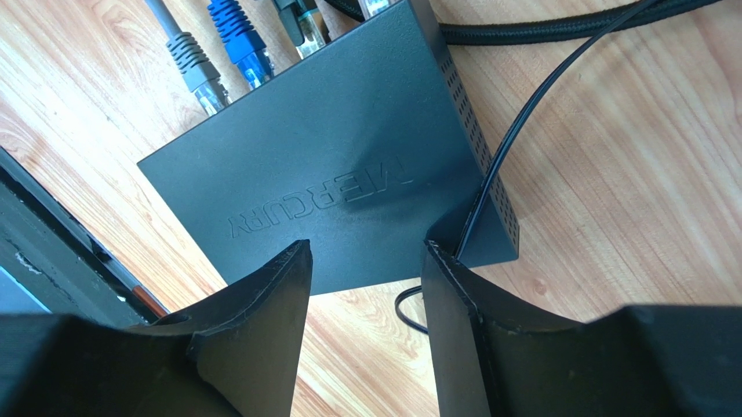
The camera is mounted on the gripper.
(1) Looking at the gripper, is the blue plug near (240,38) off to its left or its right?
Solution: It's left for the blue plug near (240,38).
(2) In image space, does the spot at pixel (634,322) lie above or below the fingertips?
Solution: In the image, the spot at pixel (634,322) is below the fingertips.
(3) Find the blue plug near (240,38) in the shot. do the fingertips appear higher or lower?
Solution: The fingertips are lower in the shot.
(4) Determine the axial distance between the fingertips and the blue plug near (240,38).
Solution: Approx. 5.6 centimeters.
